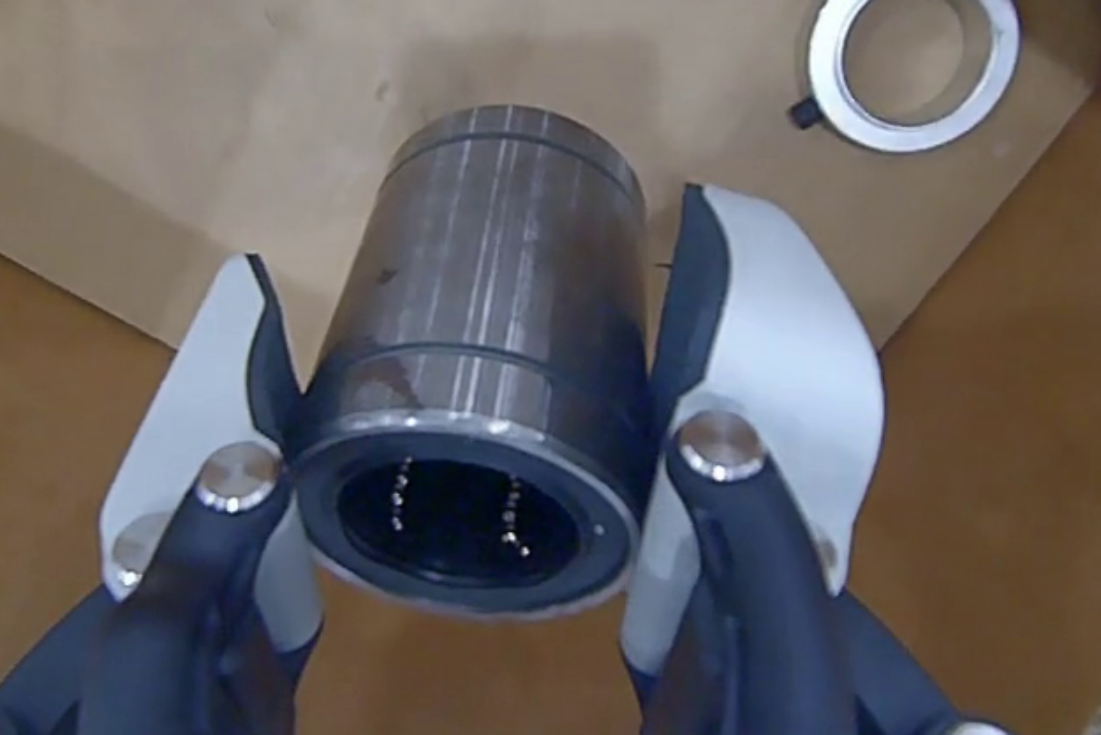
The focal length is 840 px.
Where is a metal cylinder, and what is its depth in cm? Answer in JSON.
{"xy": [476, 445], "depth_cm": 9.8}
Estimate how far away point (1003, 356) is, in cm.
19.5
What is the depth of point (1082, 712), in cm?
13.4
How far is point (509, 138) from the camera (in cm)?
13.0
